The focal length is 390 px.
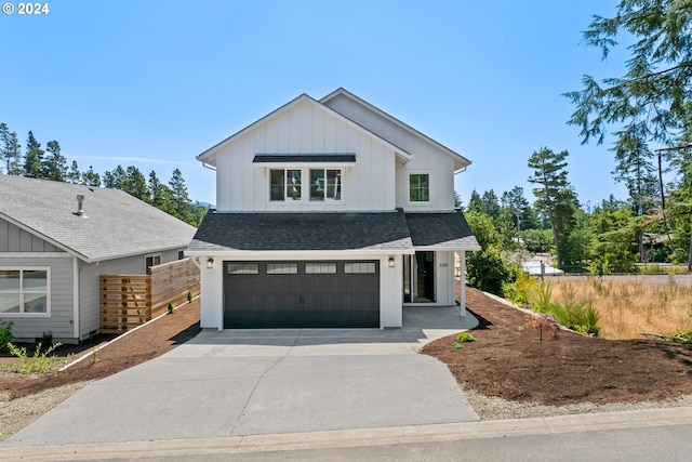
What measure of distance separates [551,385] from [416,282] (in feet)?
30.8

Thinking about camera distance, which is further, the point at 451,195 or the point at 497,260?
the point at 497,260

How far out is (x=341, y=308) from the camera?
40.2 feet

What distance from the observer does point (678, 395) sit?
6184 millimetres

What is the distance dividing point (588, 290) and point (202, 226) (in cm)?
1644

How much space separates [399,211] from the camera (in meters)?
14.1

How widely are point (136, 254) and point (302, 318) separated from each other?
761 centimetres

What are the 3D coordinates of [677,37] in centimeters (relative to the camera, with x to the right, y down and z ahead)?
(791, -462, 930)

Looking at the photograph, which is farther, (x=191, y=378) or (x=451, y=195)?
(x=451, y=195)

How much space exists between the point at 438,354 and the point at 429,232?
6.02 metres

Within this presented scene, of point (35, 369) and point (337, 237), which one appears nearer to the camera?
point (35, 369)

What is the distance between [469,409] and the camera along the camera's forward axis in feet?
19.6

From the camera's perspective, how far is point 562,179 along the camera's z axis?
49312 mm

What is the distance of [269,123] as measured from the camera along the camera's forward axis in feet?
46.0

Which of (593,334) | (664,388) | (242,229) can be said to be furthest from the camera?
(242,229)

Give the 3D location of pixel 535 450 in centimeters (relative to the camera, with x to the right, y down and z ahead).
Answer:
(234, 270, 480)

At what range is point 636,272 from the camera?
3147 cm

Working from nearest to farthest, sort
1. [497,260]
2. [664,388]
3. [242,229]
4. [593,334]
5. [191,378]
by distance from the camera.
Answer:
[664,388], [191,378], [593,334], [242,229], [497,260]

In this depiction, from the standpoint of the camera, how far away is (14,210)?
12.3 metres

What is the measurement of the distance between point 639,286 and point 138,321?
2087cm

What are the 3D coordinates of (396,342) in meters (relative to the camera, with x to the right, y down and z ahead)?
(1.35, 3.00, 10.50)

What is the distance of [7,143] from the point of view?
242 ft

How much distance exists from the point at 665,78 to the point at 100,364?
15.3m
